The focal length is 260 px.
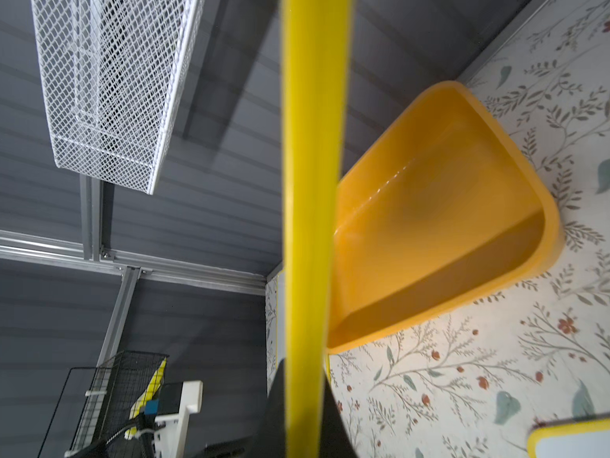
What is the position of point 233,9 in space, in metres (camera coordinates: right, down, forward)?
(-0.087, -0.248, 0.315)

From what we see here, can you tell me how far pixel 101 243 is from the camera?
63.2 cm

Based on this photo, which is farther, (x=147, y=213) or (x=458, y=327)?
(x=147, y=213)

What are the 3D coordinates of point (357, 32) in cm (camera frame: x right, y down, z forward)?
(6.8, -24.0, 34.1)

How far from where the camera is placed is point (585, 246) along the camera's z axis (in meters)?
0.244

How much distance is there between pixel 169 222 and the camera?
0.606 metres

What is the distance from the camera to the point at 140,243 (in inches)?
25.64

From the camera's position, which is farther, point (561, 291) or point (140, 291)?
point (140, 291)

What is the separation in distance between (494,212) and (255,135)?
367mm

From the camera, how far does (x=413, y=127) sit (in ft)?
1.271

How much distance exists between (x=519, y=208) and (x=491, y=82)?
0.180m

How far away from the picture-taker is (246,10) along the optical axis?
31.6cm

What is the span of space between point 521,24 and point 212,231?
2.114 ft

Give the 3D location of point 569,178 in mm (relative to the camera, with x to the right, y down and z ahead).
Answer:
(267, -47, 266)

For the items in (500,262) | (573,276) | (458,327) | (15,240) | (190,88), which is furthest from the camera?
(15,240)

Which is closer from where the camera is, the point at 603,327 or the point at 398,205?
the point at 603,327

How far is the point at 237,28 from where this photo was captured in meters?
0.330

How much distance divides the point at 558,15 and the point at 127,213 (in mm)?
764

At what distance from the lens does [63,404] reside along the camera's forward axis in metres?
0.504

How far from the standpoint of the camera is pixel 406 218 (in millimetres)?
421

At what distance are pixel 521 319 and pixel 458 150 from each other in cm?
21.3

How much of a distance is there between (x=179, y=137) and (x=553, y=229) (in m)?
0.498

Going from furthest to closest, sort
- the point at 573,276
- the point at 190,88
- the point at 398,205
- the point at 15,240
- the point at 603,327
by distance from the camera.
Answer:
the point at 15,240 > the point at 398,205 > the point at 190,88 > the point at 573,276 > the point at 603,327
